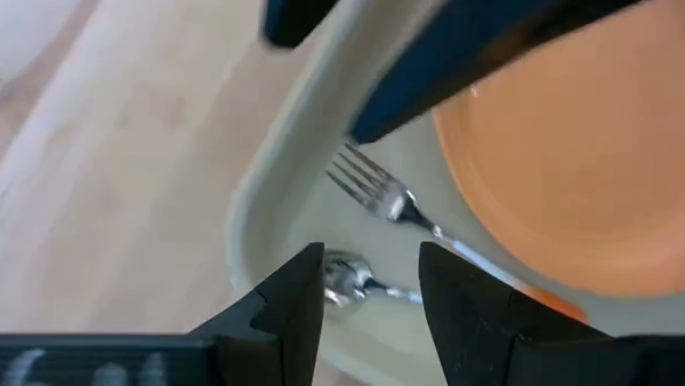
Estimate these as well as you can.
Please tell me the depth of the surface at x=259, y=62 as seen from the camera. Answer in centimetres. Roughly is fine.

It's 23 centimetres away.

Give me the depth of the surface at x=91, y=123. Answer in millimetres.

Estimated at 219 millimetres.

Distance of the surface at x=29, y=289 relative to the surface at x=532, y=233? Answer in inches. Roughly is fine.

Best guess: 12 inches.

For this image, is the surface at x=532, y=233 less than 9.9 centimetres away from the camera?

No

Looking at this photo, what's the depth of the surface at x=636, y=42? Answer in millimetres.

The camera is 244 millimetres from the surface at x=636, y=42.

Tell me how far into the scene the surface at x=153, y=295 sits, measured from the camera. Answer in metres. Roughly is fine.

I'd estimate 0.22 metres.

